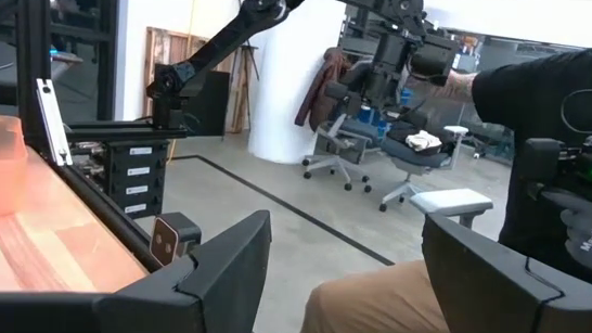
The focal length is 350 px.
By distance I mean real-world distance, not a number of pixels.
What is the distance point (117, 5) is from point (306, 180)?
229.9 cm

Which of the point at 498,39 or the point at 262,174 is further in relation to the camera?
the point at 498,39

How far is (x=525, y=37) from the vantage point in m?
4.087

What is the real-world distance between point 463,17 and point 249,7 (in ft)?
15.015

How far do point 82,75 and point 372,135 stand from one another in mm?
2782

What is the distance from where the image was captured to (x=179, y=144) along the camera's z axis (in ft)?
11.810

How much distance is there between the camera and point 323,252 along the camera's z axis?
212.7 cm

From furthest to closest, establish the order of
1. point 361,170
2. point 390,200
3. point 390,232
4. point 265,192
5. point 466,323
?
point 361,170
point 390,200
point 265,192
point 390,232
point 466,323

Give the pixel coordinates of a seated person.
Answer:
[513,99]

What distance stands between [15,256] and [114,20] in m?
3.471

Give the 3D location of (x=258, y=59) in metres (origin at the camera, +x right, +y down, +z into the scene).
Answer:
(-0.400, -1.162, 3.811)

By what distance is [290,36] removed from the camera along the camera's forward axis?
3.214 metres

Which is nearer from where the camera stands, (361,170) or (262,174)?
(262,174)

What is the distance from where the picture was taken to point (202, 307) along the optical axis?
0.060 m

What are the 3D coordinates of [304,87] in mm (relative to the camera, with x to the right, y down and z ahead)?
(80, -746, 3308)

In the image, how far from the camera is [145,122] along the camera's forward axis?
2.627 ft

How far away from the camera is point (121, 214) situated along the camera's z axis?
1.467 feet

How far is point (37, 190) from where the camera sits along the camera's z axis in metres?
0.471
